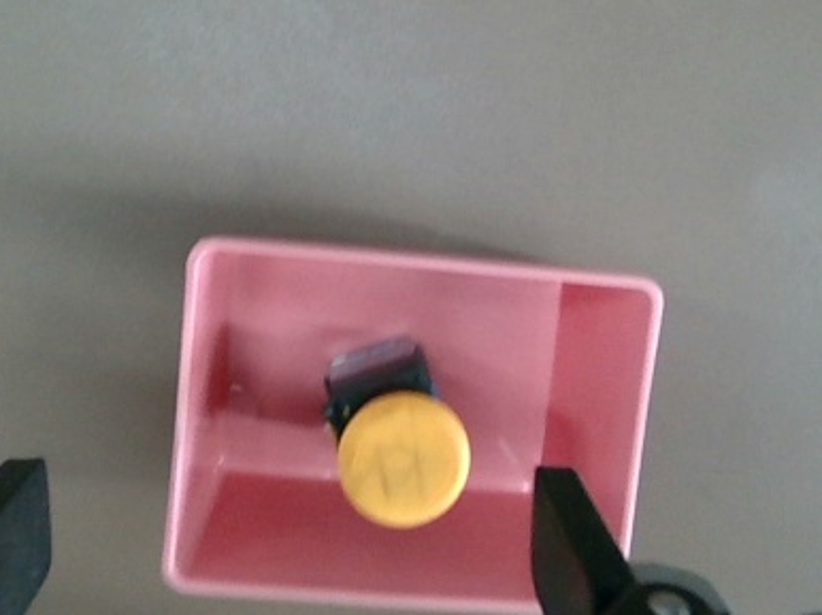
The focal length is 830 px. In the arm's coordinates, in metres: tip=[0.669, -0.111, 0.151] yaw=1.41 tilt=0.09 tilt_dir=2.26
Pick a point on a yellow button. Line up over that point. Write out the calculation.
Yellow button: pixel (405, 447)
Going straight down, the gripper lands at: (297, 325)
Offset right in the picture ≈ 0.031 m
Offset up in the picture ≈ -0.020 m
Picture right, in the arm's axes = (cos(yaw), sin(yaw)) = (cos(1.41), sin(1.41)) = (0.160, 0.987)
Picture up, in the arm's axes = (-sin(yaw), cos(yaw)) = (-0.987, 0.160)
Move = offset right * picture right + offset up * picture up = 0.031 * (0.160, 0.987) + (-0.020) * (-0.987, 0.160) = (0.025, 0.027) m
Target = tip + move = (0.669, -0.111) + (0.025, 0.027) = (0.694, -0.084) m
Distance to move = sqrt(0.025^2 + 0.027^2) = 0.037 m
Lined up to begin with (within 0.02 m)? 0.037 >= 0.02, so no
